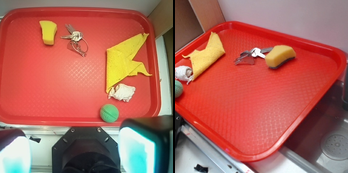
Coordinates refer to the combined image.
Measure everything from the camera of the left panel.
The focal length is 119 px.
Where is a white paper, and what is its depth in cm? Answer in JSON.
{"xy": [122, 92], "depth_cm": 26.1}
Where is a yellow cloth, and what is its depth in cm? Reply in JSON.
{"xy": [123, 61], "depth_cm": 26.5}
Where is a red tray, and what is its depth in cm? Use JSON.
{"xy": [38, 90], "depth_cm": 28.7}
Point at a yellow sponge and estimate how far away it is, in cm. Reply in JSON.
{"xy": [49, 32], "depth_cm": 27.2}
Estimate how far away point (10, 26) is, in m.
0.302
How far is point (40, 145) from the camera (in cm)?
27.8
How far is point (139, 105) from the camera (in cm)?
28.3
